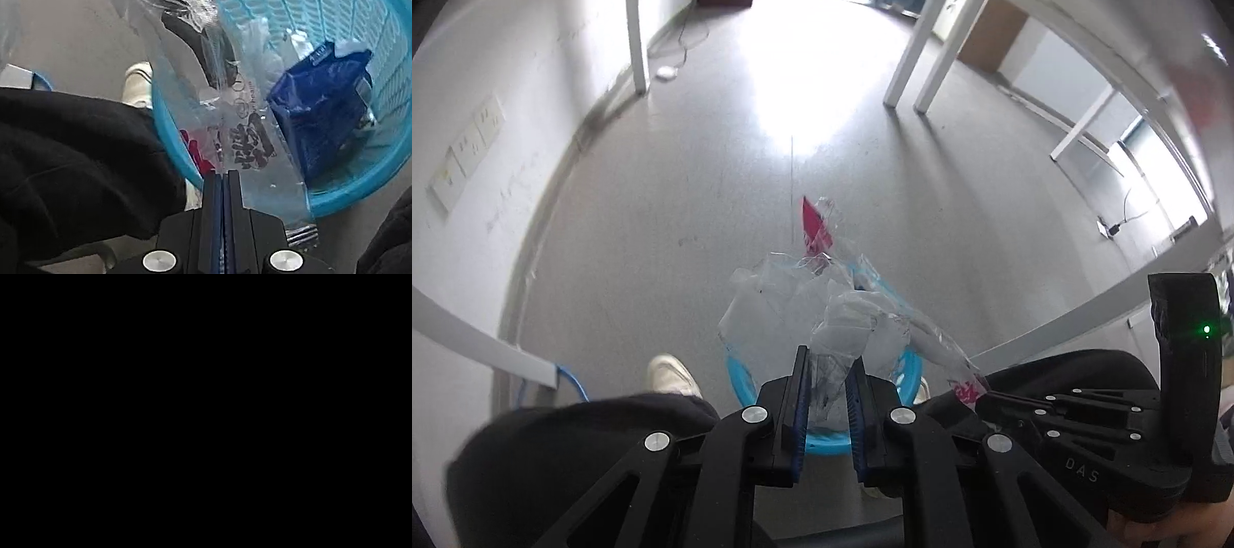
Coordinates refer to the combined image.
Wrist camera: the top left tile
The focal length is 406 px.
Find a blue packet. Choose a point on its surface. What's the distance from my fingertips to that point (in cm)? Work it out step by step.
Where the fingertips would meet: at (220, 198), depth: about 12.9 cm
Blue packet: at (318, 89), depth: about 42.8 cm
Ahead = object depth - fingertip depth = 42.8 - 12.9 = 29.9 cm
Right of the fingertips: about 10.7 cm
Down from the fingertips: about -3.3 cm
Total distance = sqrt(ahead^2 + right^2 + down^2) = sqrt(29.9^2 + 10.7^2 + (-3.3)^2) = 31.9 cm
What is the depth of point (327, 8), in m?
0.465
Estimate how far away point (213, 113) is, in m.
0.126
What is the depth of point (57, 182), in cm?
30.4
